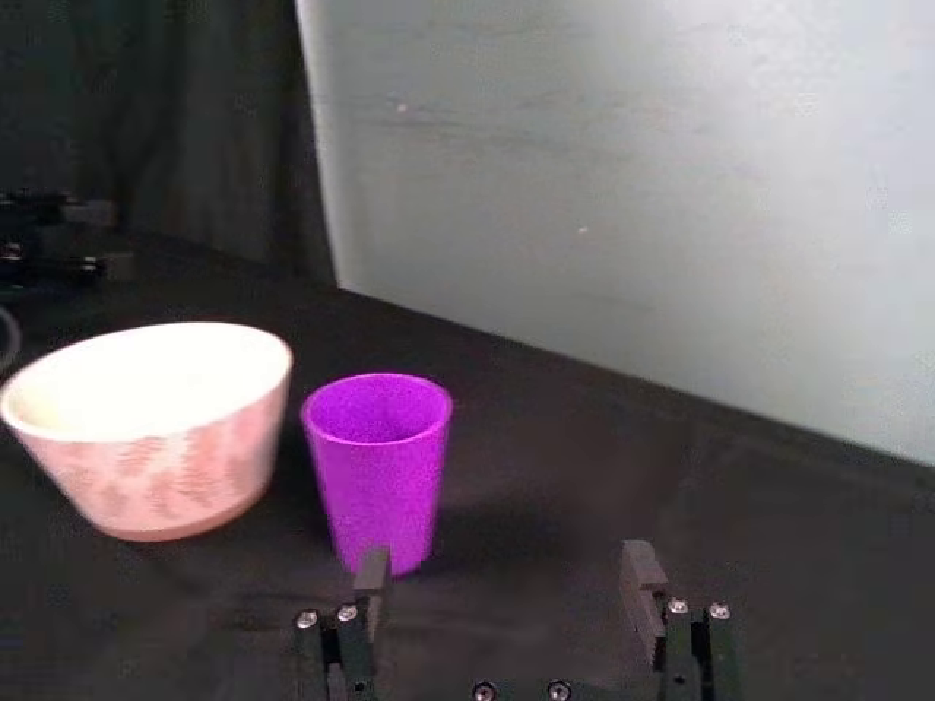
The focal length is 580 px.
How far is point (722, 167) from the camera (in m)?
0.655
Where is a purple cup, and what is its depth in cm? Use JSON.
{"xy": [374, 427], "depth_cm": 29.6}
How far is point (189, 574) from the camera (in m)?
0.277
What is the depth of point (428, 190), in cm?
90.9
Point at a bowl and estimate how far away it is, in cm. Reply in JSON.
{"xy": [157, 459], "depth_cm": 25.1}
